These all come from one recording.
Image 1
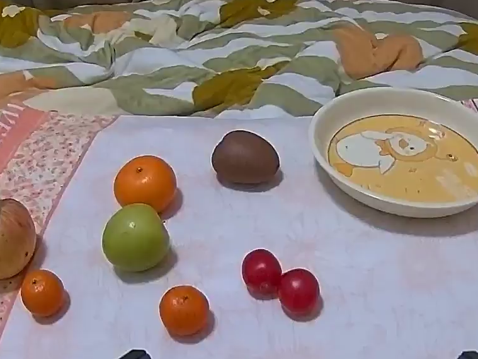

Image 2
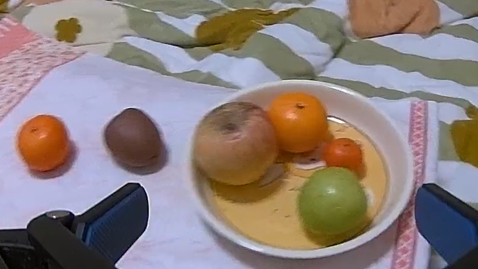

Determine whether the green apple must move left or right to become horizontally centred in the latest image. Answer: left
